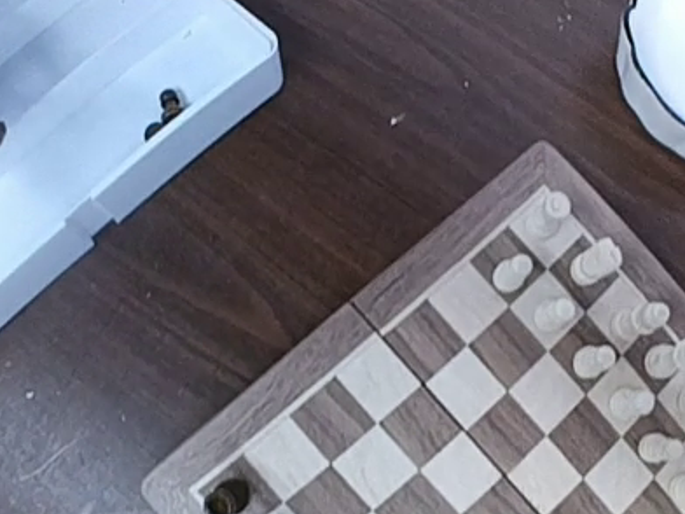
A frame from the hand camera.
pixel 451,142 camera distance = 34.2 centimeters.
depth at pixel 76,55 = 35.7 centimeters.
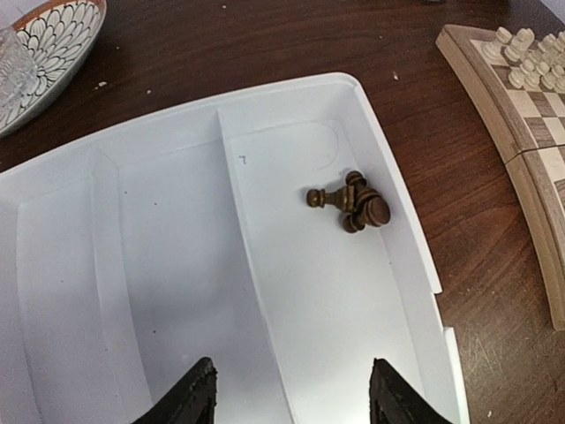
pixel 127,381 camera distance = 14.0 centimeters.
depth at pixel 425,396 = 14.5 centimeters.
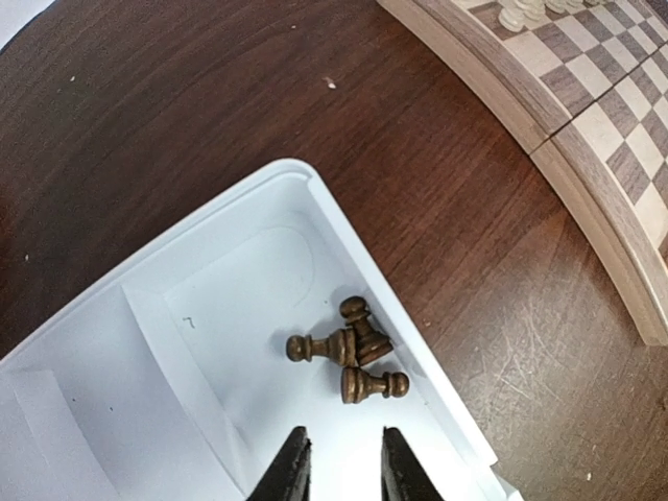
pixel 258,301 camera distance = 14.7 centimeters.
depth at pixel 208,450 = 13.4 centimeters.
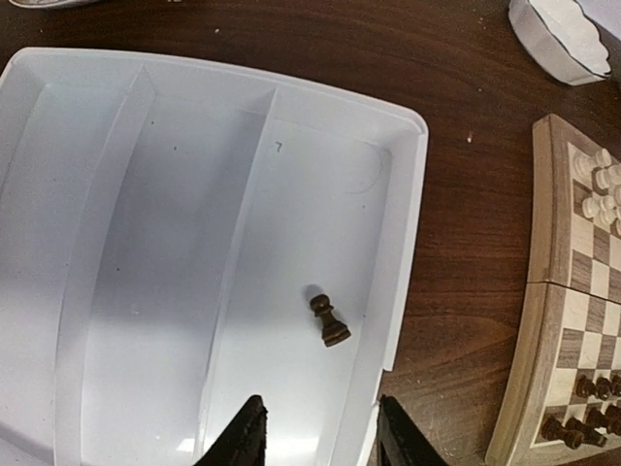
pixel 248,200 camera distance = 17.5 centimeters.
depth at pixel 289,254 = 17.9 centimeters.
